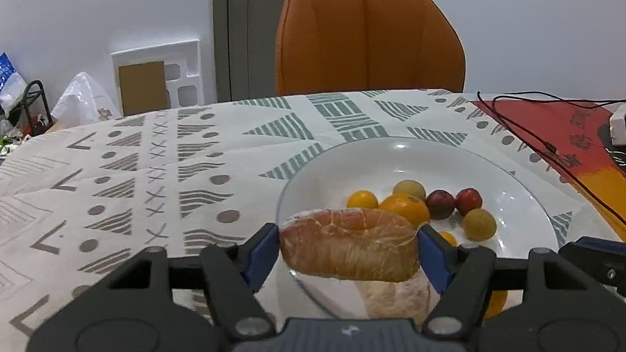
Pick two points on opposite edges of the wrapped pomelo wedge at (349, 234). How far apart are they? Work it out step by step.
Real span ≈ 2.9 cm
Endpoints: (347, 279), (351, 208)
Span in the image = √((351 − 347)² + (279 − 208)²) = 71 px
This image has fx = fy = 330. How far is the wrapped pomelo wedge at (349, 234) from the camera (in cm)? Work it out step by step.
Distance from the camera = focal length × real span / span in the image = 330 × 2.9 / 71 = 13.5 cm
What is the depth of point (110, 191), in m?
0.249
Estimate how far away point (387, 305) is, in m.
0.175
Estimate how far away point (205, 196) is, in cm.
25.6
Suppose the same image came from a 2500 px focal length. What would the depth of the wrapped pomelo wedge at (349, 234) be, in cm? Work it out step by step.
Distance from the camera = focal length × real span / span in the image = 2500 × 2.9 / 71 = 102.1 cm
